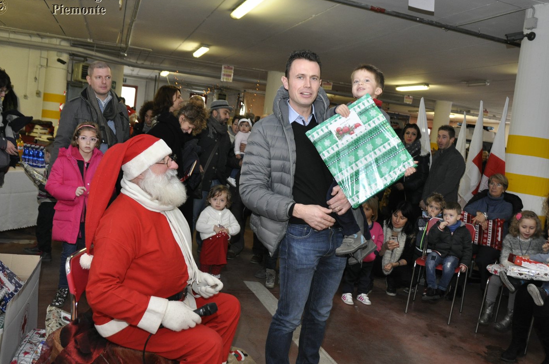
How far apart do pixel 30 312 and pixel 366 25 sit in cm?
697

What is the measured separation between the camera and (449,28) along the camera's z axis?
6847mm

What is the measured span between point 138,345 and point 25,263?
1.56m

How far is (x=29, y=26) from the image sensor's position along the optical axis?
11.6 meters

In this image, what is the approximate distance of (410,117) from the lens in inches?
953

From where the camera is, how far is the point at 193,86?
2123 centimetres

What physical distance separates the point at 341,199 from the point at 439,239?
291 cm

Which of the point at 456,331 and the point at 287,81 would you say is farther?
the point at 456,331

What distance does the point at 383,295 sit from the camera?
5.19 metres

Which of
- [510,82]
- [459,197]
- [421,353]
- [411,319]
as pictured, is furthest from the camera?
[510,82]

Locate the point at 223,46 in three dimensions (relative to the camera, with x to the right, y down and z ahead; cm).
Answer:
(-131, -350, 1140)

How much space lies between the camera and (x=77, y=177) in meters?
3.56

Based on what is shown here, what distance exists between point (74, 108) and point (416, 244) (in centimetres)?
380

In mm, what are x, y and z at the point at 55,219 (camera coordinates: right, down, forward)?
(-1744, 296, 3547)

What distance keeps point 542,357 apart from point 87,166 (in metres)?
4.27

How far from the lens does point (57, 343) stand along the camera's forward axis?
78.3 inches

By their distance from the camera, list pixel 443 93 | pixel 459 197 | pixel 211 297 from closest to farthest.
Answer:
pixel 211 297
pixel 459 197
pixel 443 93

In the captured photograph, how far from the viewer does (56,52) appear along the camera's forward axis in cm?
1350

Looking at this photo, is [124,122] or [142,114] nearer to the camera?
[124,122]

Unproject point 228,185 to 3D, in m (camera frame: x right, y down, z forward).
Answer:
(-0.62, 0.05, 6.02)

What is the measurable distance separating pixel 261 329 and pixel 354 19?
19.1 feet

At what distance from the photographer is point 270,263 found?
4.95 m
